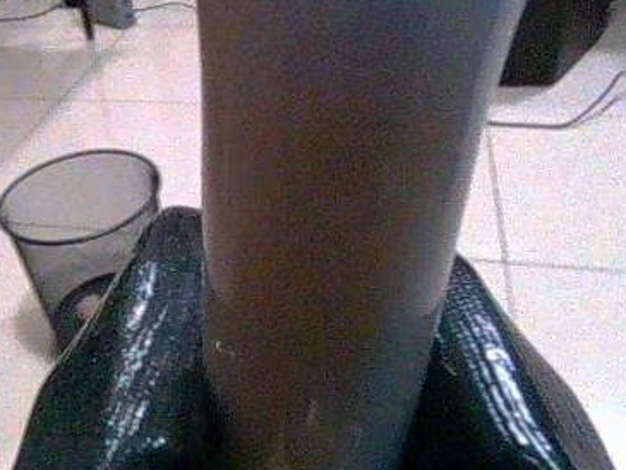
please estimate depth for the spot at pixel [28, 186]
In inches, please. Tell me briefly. The depth is 37.6 inches.
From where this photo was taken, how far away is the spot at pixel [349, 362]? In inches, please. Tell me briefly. I'd estimate 2.2 inches.
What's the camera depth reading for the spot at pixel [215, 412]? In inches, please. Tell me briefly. I'd say 2.5 inches.
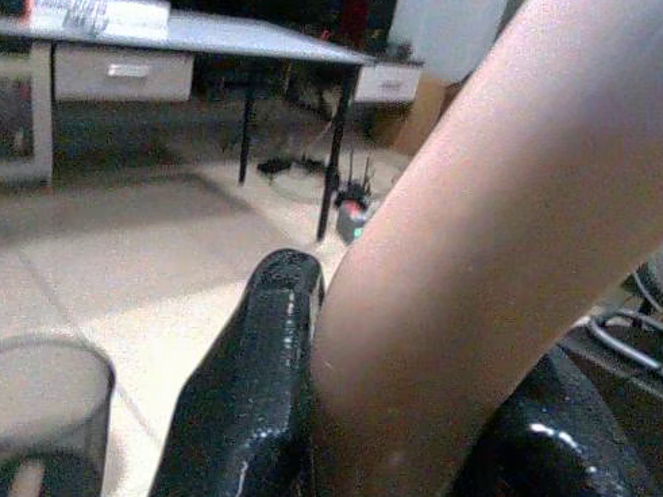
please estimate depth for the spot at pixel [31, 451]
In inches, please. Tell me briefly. The depth is 29.6 inches.
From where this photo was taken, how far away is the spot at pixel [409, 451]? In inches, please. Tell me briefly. I'd estimate 2.5 inches.
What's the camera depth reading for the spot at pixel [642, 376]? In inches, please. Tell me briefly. I'd say 37.4 inches.
